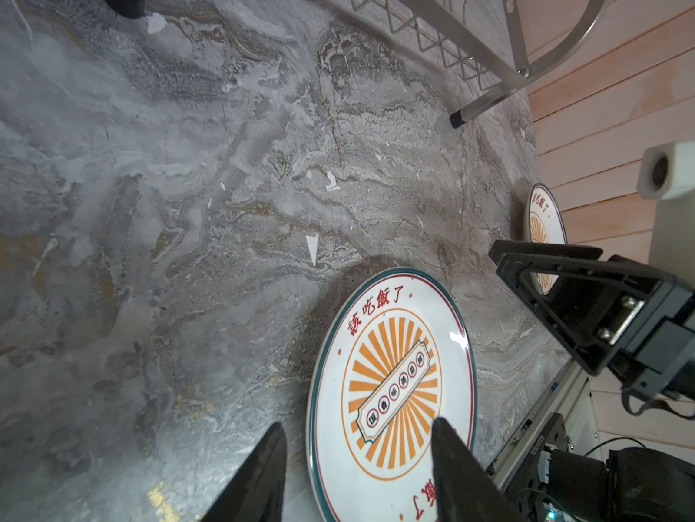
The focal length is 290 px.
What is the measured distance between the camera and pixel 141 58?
5.67 inches

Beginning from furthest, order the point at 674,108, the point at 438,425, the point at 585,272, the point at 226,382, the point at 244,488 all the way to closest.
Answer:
the point at 674,108 → the point at 585,272 → the point at 226,382 → the point at 438,425 → the point at 244,488

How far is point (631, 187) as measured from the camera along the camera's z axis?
489mm

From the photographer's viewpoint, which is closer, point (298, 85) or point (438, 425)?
point (438, 425)

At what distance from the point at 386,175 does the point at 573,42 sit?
191 millimetres

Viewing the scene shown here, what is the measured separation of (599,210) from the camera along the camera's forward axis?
0.52 m

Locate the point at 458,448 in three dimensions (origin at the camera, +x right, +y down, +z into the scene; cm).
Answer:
(3.0, 4.7, 7.6)

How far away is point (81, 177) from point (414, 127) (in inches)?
9.85

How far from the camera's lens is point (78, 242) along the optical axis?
121 millimetres

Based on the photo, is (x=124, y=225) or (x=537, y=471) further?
(x=537, y=471)

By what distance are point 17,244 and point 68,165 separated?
0.109 ft

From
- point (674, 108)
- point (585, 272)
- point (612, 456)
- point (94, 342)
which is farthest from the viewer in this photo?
point (674, 108)

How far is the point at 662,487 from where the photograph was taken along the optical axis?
0.26m

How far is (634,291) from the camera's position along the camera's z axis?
15.2 centimetres

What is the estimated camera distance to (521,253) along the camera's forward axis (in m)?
0.22

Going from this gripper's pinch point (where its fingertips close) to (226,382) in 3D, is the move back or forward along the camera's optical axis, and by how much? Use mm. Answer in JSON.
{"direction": "forward", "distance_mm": 53}

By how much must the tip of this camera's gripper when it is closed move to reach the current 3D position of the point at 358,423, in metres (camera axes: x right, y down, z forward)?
(0.003, 0.047, 0.095)

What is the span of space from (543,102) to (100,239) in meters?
0.72

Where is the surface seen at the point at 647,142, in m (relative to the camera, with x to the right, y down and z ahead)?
(0.504, -0.187, 0.471)

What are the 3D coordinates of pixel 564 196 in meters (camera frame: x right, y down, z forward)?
(0.428, -0.119, 0.559)

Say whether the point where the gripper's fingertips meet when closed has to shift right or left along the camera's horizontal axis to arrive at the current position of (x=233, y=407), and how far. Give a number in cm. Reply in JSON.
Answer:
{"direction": "left", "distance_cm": 6.1}

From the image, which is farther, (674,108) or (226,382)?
(674,108)

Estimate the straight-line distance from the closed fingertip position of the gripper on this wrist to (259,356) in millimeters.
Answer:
83

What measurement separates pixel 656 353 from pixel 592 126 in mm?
544

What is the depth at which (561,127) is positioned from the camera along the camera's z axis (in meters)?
0.55

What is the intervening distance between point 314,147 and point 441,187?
15.5 cm

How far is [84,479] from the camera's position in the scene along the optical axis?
0.367ft
